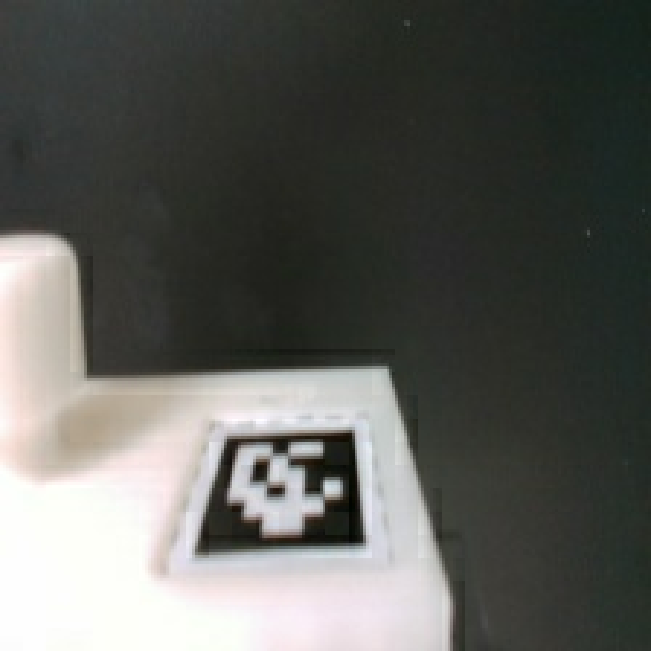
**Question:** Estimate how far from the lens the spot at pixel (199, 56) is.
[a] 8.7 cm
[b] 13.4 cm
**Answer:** b

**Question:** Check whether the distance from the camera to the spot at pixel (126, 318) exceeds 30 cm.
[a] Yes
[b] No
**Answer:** b

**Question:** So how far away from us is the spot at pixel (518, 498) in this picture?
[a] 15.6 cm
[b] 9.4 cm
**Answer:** a

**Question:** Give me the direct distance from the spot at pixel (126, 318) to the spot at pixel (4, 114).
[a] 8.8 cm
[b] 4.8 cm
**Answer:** b

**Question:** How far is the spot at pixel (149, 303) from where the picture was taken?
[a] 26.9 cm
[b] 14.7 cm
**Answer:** b

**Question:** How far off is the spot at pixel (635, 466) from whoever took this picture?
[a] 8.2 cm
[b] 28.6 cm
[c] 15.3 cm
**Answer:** c

